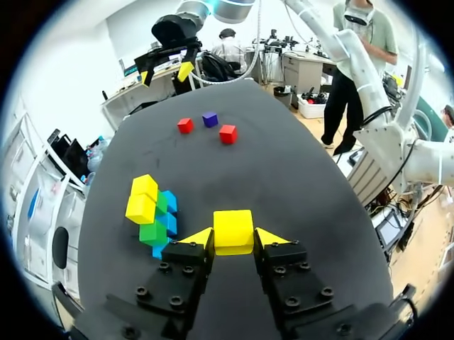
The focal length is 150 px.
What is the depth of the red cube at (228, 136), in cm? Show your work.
Actual size ≈ 4.2 cm
Edges: (228, 125), (228, 144)
Size in the image = 144 − 125 = 19 px
Depth = focal length × actual size / size in the image = 150 × 4.2 / 19 = 33.2 cm
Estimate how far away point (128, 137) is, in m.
0.456
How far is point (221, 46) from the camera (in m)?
1.343
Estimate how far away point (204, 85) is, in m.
2.239
